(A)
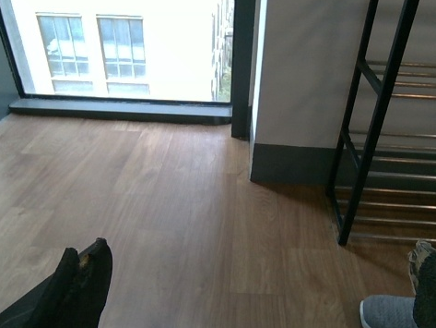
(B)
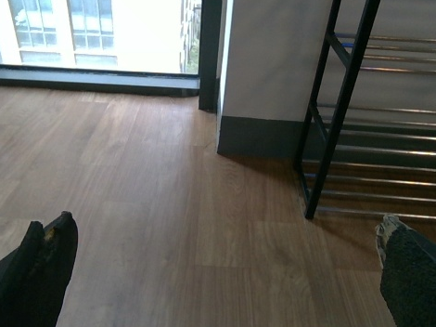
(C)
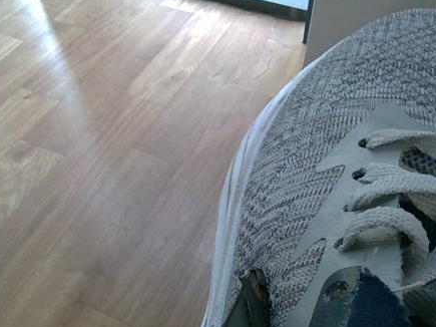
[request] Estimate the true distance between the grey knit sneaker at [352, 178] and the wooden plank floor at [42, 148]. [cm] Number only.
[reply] 80.9
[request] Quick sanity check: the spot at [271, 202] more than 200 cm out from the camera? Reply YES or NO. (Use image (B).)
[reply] NO
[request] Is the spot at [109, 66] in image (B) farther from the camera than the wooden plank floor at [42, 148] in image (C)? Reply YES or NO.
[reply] YES
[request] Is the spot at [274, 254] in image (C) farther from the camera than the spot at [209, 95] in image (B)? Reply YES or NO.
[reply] NO
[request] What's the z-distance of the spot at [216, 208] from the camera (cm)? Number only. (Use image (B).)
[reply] 79.9
